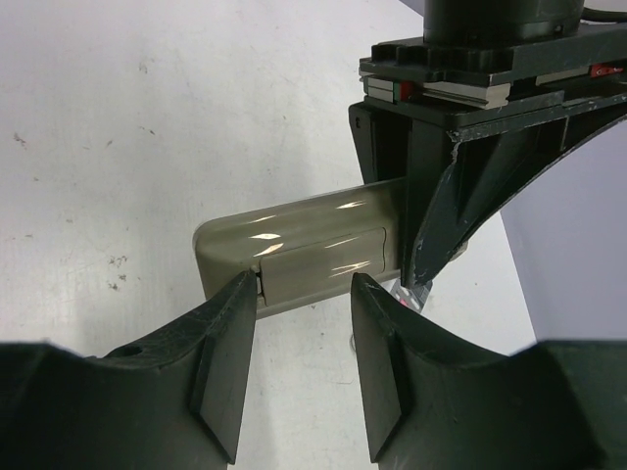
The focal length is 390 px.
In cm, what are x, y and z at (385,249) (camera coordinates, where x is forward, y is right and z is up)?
(16.5, 3.2, -0.7)

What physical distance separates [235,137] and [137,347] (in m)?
0.269

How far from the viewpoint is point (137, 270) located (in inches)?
9.48

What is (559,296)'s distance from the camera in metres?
0.586

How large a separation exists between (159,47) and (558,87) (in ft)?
0.924

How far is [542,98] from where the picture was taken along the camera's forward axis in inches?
5.11

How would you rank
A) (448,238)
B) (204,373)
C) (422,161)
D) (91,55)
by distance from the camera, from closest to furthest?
(204,373) < (422,161) < (448,238) < (91,55)

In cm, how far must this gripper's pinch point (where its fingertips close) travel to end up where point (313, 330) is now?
17.7

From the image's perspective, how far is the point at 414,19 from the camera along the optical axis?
639 millimetres

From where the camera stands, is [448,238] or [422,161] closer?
[422,161]

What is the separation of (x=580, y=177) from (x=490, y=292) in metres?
0.233

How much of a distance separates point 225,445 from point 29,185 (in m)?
0.203

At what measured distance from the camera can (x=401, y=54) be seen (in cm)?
14.9

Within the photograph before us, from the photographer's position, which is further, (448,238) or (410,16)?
(410,16)

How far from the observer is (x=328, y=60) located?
444 mm

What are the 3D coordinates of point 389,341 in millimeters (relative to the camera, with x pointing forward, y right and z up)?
(81, 16, -23)

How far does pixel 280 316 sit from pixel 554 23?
24.2cm

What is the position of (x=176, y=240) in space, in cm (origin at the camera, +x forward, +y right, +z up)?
(26.3, -9.2, -0.5)

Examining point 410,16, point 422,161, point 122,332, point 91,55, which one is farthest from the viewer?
point 410,16

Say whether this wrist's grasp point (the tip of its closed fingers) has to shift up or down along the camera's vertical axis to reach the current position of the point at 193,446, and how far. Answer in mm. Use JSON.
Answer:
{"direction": "down", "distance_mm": 20}

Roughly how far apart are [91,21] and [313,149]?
8.08 inches

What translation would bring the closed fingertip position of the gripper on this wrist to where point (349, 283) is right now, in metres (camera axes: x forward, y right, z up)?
(0.016, 0.019, -0.002)

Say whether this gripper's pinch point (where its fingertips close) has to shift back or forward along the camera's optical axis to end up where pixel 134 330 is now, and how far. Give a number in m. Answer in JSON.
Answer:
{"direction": "forward", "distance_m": 0.080}

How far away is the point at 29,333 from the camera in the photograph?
197 mm

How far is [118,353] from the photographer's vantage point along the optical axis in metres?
0.072

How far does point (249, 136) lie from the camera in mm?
333
